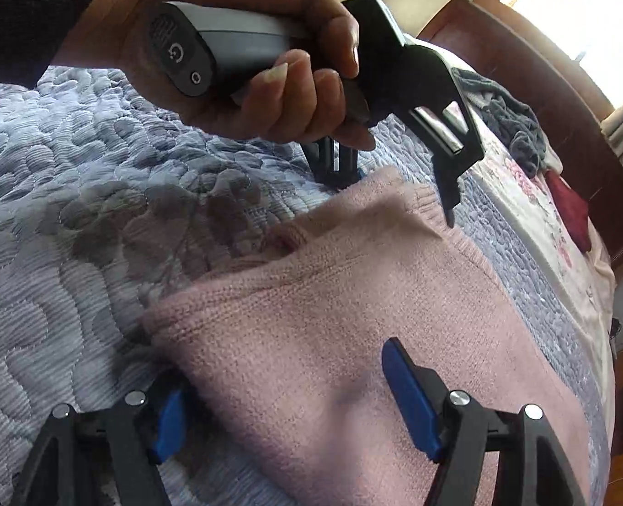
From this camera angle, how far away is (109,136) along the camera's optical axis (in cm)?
12.5

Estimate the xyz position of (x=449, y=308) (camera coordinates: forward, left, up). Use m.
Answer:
(0.164, -0.090, -0.034)

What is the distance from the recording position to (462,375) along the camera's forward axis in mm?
135

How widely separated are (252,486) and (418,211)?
0.207 meters

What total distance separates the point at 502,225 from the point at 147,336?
456 mm

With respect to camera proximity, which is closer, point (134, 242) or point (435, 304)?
point (134, 242)

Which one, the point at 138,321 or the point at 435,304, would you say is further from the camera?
the point at 435,304

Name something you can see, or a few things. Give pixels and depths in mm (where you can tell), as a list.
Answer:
- floral sheet (539, 210)
- quilted grey-blue bedspread (45, 256)
- dark red cloth (571, 206)
- wooden headboard (548, 78)
- folded pink knit sweater (343, 320): 126 mm

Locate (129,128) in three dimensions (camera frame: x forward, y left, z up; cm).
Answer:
(13.5, 11.1, 8.0)

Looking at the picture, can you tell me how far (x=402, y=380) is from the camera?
9.1 centimetres

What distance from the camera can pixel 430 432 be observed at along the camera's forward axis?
0.200ft

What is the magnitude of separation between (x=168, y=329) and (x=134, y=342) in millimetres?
15

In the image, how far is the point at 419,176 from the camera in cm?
30.0

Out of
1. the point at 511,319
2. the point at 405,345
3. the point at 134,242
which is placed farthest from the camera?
the point at 511,319

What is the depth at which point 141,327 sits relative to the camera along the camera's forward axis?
3.48 inches

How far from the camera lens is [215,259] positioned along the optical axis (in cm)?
12.1

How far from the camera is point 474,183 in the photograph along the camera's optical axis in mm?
380
